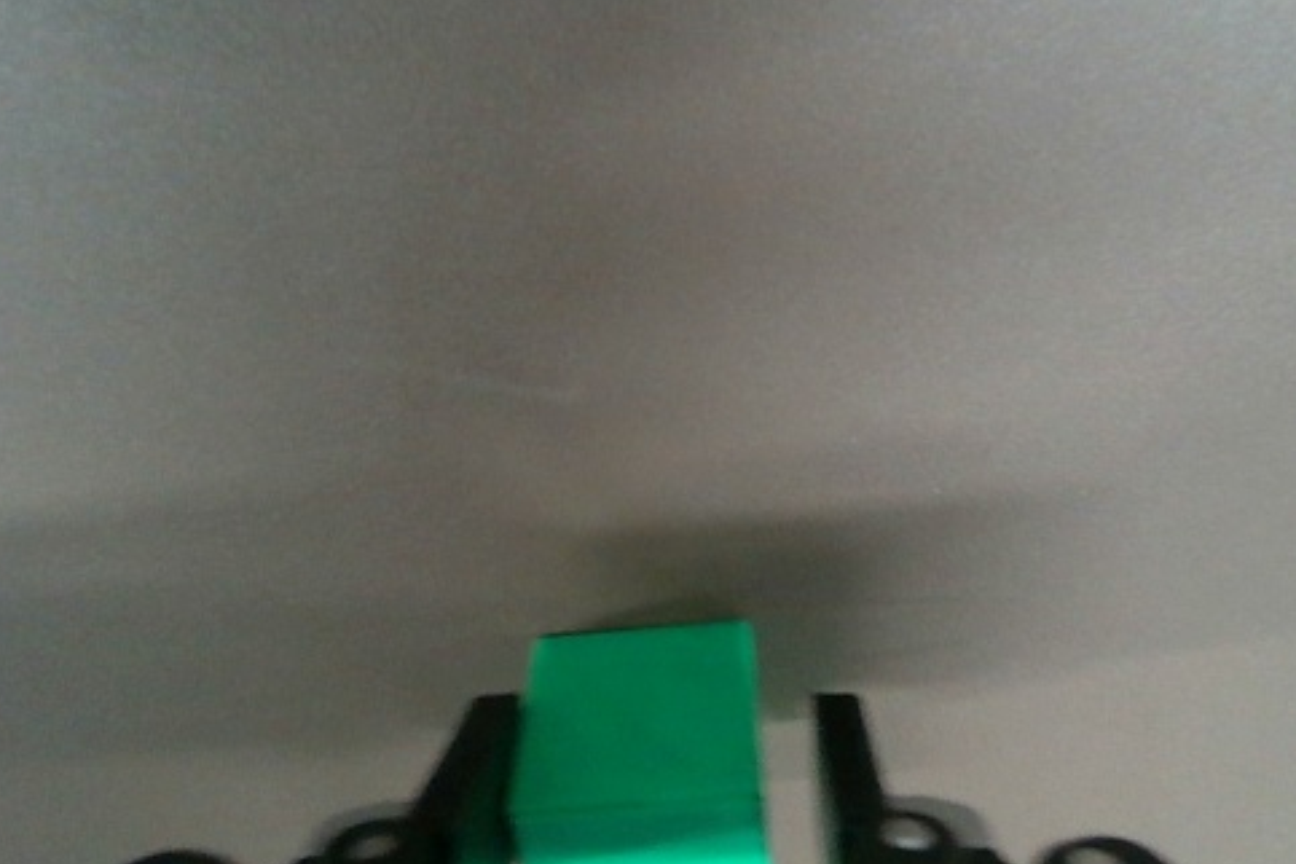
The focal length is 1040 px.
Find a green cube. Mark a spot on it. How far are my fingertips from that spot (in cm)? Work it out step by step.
Where the fingertips would meet: pixel (668, 747), depth ≈ 16.4 cm
Green cube: pixel (637, 814), depth ≈ 13.8 cm
Ahead = object depth - fingertip depth = 13.8 - 16.4 = -2.6 cm
Right of the fingertips ≈ -0.2 cm
Down from the fingertips ≈ -0.1 cm
Distance = √(ahead² + right² + down²) = √((-2.6)² + (-0.2)² + (-0.1)²) = 2.6 cm
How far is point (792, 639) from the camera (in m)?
0.17
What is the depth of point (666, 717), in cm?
15.0
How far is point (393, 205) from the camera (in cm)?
13.3
